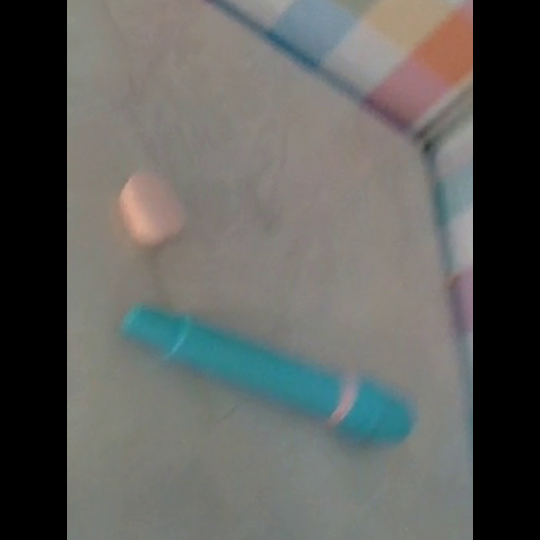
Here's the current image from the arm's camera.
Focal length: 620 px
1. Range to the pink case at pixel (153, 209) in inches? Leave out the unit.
18.3
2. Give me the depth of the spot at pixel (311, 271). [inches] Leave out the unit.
23.1
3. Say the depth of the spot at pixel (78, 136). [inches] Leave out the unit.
19.3
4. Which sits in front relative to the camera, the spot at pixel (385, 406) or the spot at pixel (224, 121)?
spot at pixel (385, 406)
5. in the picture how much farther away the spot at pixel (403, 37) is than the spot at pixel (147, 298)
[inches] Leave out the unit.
14.7
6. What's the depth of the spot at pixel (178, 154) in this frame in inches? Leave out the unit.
21.9
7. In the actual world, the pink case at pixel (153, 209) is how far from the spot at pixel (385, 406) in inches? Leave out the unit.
8.9
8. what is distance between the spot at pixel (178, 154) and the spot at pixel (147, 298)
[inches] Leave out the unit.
6.4
